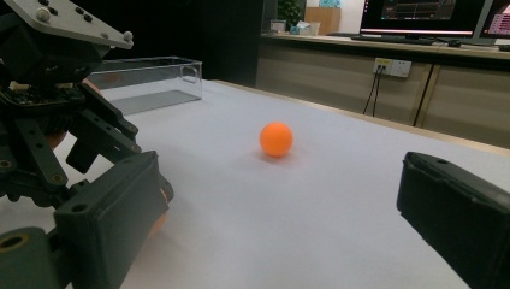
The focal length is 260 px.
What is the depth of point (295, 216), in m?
0.22
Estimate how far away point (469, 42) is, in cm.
143.8
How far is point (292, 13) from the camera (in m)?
2.09
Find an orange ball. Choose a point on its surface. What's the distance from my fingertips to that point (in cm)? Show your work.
Where the fingertips would meet: pixel (275, 159), depth ≈ 11.2 cm
Orange ball: pixel (277, 139), depth ≈ 29.6 cm
Forward = object depth - fingertip depth = 29.6 - 11.2 = 18.4 cm
Right of the fingertips ≈ 1.7 cm
Down from the fingertips ≈ -1.2 cm
Total distance = √(forward² + right² + down²) = √(18.4² + 1.7² + (-1.2)²) = 18.5 cm
